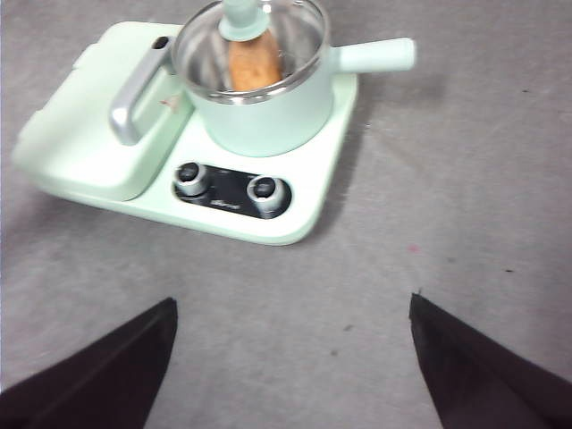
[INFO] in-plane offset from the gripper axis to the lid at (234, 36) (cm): 5.5 left, 9.0 up
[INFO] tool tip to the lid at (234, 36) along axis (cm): 30.7
